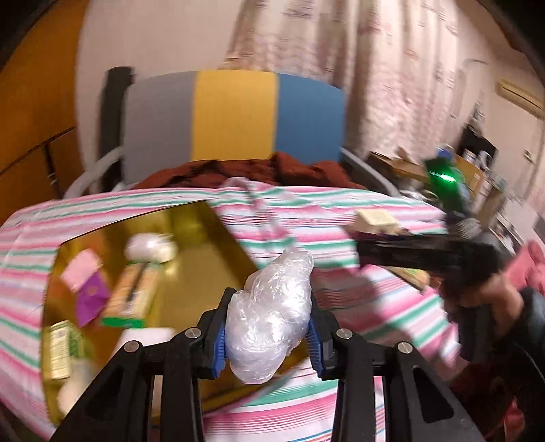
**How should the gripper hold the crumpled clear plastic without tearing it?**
Gently, with a light squeeze

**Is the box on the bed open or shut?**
Open

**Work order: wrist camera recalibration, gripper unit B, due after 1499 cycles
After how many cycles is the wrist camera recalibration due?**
1499 cycles

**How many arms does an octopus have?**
Eight arms

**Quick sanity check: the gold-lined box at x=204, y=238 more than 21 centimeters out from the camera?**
Yes

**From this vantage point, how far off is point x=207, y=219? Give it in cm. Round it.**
34 centimeters

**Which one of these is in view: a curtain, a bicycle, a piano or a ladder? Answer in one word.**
Curtain

